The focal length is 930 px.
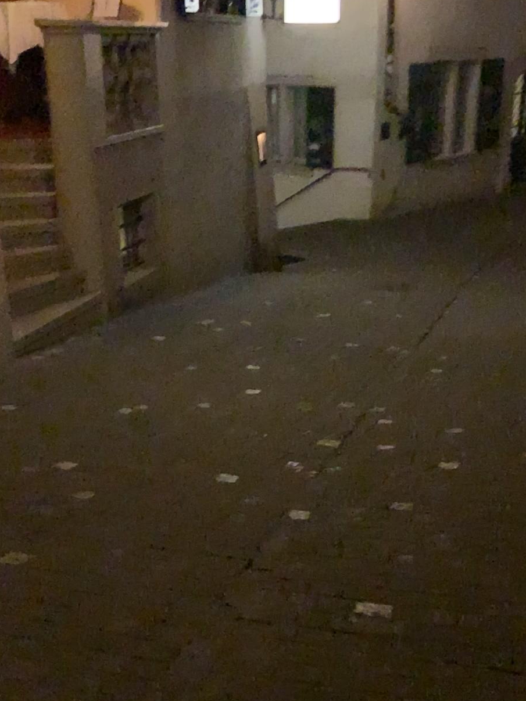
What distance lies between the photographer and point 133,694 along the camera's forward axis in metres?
2.46

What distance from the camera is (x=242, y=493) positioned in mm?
4003

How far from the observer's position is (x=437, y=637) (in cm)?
279

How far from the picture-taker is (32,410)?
498cm

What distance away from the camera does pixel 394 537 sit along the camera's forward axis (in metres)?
3.57

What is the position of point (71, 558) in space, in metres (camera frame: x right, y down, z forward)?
(-0.68, 0.74, 3.28)

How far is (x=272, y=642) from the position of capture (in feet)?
9.07

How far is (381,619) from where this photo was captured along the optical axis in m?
2.90

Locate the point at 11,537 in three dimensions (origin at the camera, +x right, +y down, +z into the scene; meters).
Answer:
(-0.93, 0.69, 3.42)

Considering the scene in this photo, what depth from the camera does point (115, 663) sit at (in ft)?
8.57

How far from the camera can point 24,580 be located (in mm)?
3087

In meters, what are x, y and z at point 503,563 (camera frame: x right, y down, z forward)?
(0.87, 0.77, 3.32)
